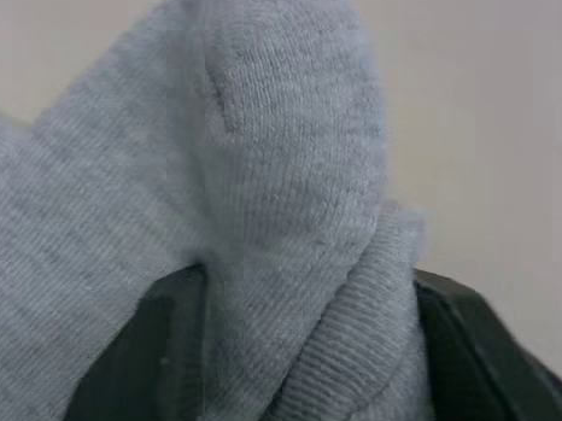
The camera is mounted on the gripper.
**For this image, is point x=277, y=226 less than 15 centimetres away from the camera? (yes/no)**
Yes

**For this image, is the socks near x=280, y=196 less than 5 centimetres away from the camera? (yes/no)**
No

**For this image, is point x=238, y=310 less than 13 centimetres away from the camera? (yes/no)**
Yes

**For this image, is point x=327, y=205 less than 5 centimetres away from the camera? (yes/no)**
No

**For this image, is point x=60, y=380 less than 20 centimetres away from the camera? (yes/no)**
Yes

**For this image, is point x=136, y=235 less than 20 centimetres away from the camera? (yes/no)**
Yes

